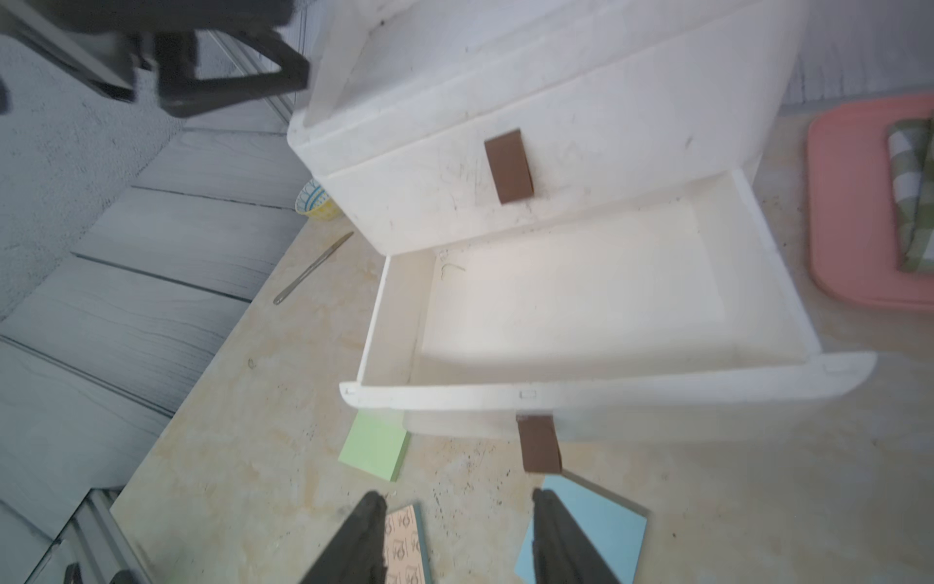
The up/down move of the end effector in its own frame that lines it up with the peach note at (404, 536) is 22.0 cm down.
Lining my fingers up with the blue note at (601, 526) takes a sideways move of 9.8 cm to the right.
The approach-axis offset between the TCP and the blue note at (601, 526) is 8.6 cm.
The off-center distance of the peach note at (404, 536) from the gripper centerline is 5.7 cm to the left.
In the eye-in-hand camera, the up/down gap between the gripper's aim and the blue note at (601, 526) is 15.6 cm down.
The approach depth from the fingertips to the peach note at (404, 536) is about 11.6 cm.
